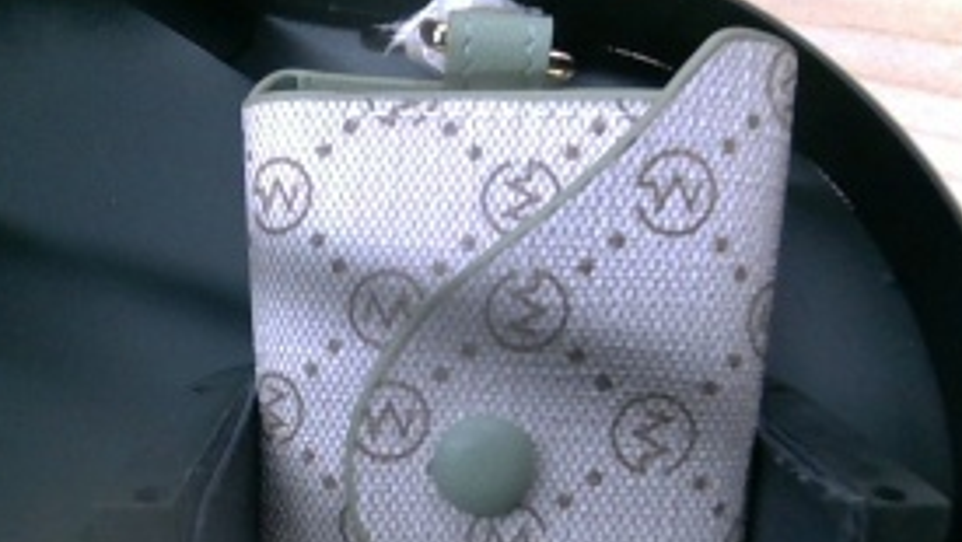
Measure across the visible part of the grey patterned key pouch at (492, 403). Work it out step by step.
Physical size ≈ 5.0 cm
Opposite edges: (260, 403), (757, 403)
Size in pixels = 757 - 260 = 497 px
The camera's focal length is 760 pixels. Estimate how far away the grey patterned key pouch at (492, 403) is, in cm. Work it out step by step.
Depth = focal length · physical size / size in pixels = 760 · 5.0 / 497 = 7.6 cm
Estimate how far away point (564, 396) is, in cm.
7.3
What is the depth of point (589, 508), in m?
0.075
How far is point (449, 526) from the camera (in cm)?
7.7
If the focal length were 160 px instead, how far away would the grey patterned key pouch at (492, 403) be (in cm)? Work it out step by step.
Depth = focal length · physical size / size in pixels = 160 · 5.0 / 497 = 1.6 cm
